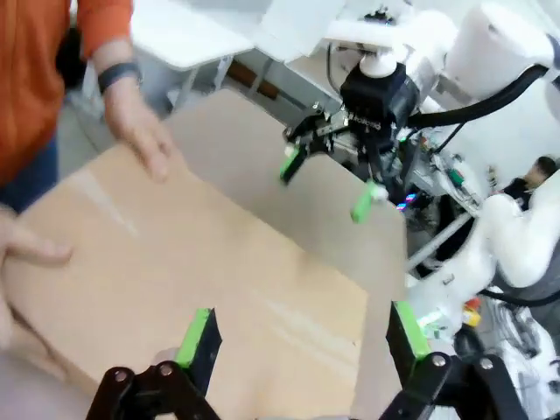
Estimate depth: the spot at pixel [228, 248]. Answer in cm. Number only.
32.3
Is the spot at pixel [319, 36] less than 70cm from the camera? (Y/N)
N
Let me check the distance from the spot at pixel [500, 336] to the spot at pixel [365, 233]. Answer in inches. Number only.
24.6
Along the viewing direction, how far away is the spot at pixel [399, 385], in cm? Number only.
43.1
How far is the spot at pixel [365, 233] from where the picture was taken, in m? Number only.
0.662
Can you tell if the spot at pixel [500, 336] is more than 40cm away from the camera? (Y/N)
Y
